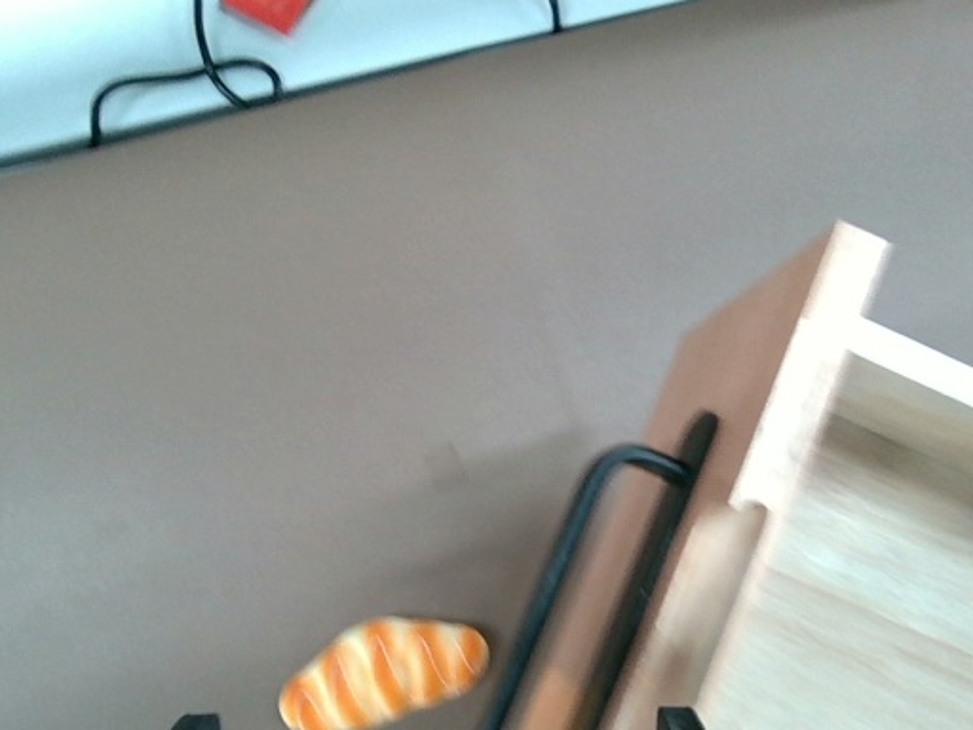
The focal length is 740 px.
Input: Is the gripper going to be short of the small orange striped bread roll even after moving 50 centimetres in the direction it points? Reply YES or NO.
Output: NO
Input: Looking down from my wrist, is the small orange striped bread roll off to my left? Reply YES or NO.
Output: YES
